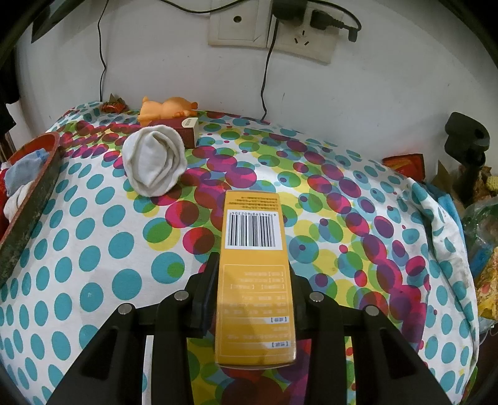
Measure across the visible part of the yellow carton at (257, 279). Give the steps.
True size: about 2.8 cm
Edges: (218, 279), (290, 279)
Size in pixels = 290 - 218 = 72 px
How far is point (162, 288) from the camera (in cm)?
11.1
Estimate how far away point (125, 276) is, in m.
0.111
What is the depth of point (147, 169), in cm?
13.7
